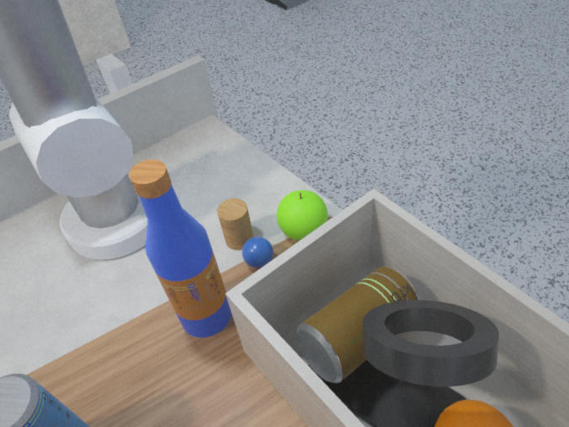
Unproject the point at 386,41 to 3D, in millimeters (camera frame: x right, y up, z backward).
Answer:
(537, 903, -2403)

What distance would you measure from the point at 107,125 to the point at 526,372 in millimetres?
507

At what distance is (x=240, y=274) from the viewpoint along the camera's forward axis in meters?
0.596

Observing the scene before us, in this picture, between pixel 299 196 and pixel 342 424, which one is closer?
pixel 342 424

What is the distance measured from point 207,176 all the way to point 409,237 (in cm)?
35.9

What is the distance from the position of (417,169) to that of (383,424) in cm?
140.5

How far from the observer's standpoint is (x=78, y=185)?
1.771 ft

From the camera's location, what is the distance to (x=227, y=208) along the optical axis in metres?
0.592

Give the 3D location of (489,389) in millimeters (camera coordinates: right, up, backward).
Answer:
(212, -182, -465)

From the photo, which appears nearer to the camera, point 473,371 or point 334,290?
point 473,371

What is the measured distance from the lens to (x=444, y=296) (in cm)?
49.1

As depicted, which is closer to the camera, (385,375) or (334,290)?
(385,375)

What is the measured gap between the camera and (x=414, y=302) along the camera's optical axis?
445mm

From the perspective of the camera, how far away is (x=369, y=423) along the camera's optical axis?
45.0cm

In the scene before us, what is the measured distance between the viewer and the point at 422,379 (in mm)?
346

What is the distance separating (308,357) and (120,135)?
12.58 inches

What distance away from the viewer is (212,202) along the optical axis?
0.687 metres

